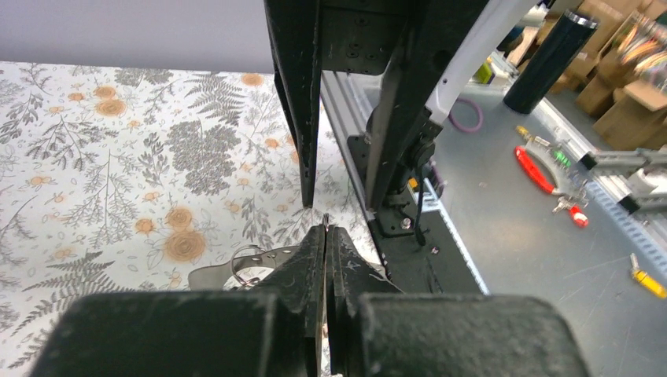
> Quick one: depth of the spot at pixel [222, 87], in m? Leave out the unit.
0.600
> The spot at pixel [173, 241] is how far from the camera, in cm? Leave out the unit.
39.6
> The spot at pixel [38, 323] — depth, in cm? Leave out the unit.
31.5
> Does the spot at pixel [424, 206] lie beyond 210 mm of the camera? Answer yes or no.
Yes
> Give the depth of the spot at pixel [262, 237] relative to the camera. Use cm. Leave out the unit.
42.5
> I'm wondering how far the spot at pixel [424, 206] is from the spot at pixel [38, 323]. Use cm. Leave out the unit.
47.0
